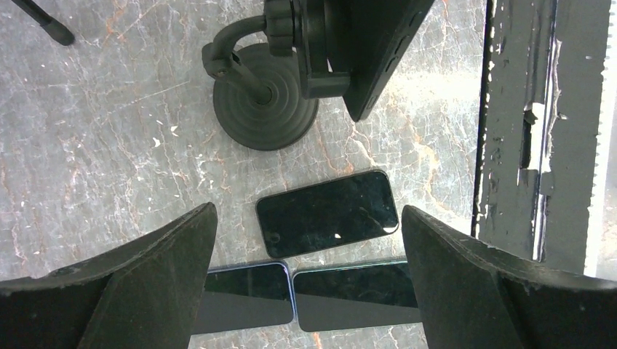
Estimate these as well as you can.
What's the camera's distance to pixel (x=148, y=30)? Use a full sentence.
The camera is separated from pixel (x=148, y=30) by 34.2 cm.
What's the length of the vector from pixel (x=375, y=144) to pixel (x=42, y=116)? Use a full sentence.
As the crow flies, pixel (x=375, y=144) to pixel (x=42, y=116) is 37.7 cm.
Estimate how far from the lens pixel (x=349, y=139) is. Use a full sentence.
The depth at pixel (x=349, y=139) is 33.9 cm.
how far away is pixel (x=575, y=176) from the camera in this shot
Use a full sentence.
The estimated depth of pixel (x=575, y=176) from the camera is 32.6 cm.
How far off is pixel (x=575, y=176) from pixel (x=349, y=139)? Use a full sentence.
The real-world distance between pixel (x=349, y=139) and pixel (x=575, y=176) is approximately 24.0 cm.
